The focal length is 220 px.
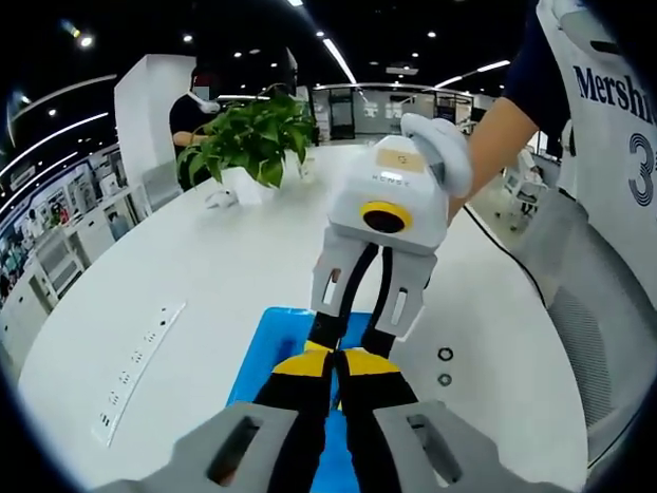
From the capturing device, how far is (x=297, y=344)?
0.236 m

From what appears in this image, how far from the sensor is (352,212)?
4.96 inches

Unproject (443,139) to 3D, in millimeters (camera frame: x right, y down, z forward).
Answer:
(65, -62, 106)

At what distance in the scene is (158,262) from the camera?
41.3 cm

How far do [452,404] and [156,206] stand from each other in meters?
2.623

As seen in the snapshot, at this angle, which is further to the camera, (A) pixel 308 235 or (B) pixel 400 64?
(B) pixel 400 64

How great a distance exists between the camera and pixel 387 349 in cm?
13.7

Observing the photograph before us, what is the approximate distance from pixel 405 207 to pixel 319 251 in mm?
301

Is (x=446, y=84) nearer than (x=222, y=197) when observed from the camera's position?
No

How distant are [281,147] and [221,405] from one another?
55.4 centimetres

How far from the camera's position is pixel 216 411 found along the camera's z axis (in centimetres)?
16.2

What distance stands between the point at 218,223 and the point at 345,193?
0.539 metres

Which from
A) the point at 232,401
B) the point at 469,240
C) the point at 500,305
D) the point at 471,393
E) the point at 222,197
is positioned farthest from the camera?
the point at 222,197

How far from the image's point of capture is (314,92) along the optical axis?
5488 millimetres

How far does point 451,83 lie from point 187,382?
23.225ft

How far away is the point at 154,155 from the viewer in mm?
2108

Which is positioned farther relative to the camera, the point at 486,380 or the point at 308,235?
the point at 308,235

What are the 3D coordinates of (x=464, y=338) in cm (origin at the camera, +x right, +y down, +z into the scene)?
(16.3, 11.0, 21.6)

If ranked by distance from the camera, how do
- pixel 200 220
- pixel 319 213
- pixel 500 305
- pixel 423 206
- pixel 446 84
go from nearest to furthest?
pixel 423 206, pixel 500 305, pixel 319 213, pixel 200 220, pixel 446 84

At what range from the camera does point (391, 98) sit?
16.733ft

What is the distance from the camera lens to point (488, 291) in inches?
10.64

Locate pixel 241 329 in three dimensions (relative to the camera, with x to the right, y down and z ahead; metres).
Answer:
(-0.113, 0.107, 0.260)

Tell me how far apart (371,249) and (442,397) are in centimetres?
16.7
